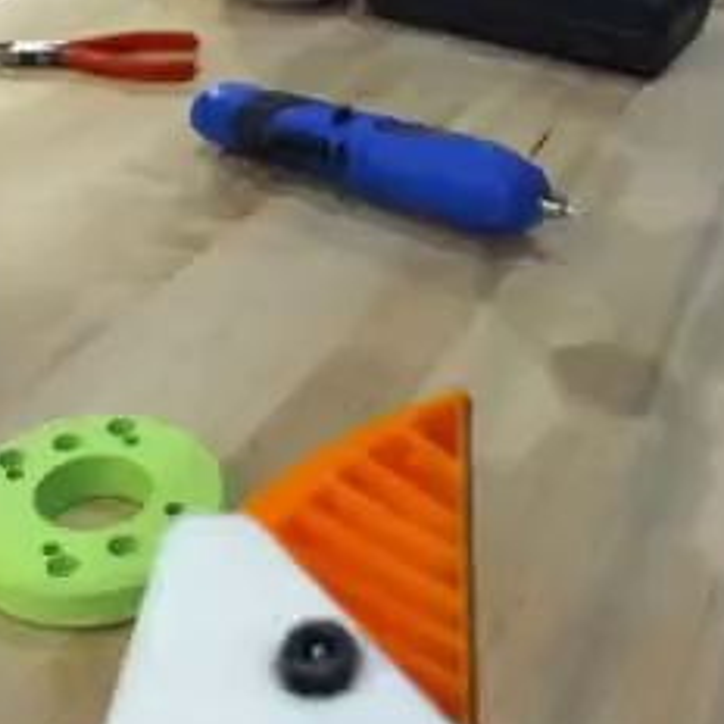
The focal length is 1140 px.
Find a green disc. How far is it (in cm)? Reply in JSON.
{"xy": [54, 566], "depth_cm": 35.8}
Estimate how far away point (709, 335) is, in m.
0.531
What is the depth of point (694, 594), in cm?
39.5
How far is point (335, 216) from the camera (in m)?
0.592
